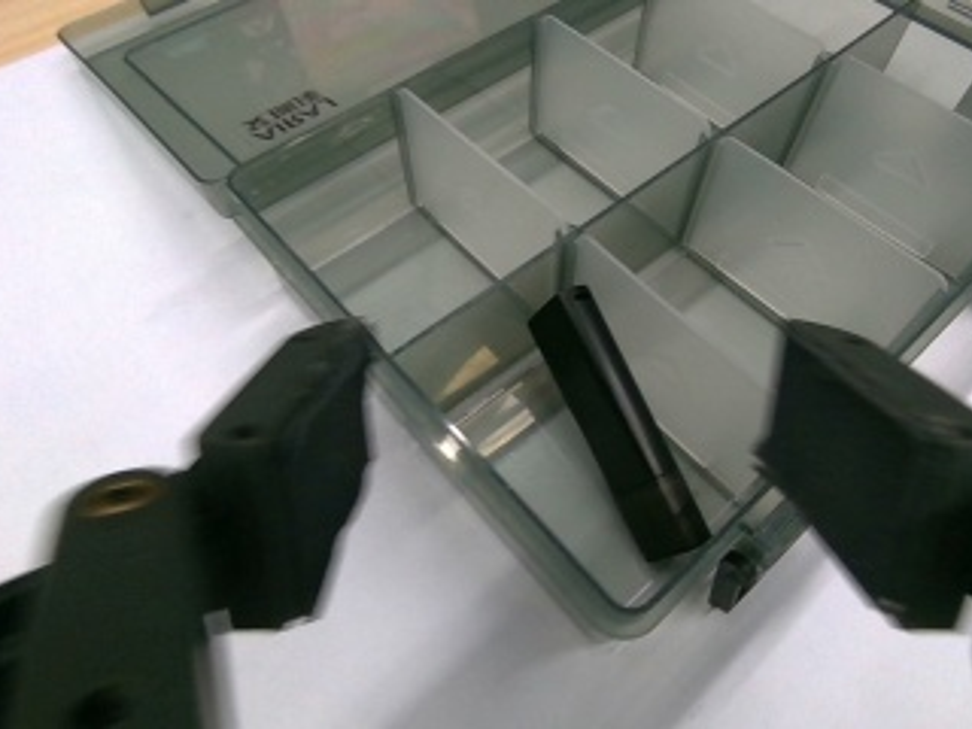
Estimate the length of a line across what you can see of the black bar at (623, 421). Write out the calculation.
Physical size ~ 1.5 cm
Endpoints: (587, 440), (647, 410)
Size in the image = sqrt((647 - 587)**2 + (440 - 410)**2) = 67 px
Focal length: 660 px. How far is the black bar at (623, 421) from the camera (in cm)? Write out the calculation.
Depth = focal length * physical size / size in the image = 660 * 1.5 / 67 = 14.8 cm
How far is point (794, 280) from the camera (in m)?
0.167
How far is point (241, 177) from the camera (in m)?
0.153
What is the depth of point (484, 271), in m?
0.189
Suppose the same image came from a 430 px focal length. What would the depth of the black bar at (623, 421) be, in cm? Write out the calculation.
Depth = focal length * physical size / size in the image = 430 * 1.5 / 67 = 9.6 cm
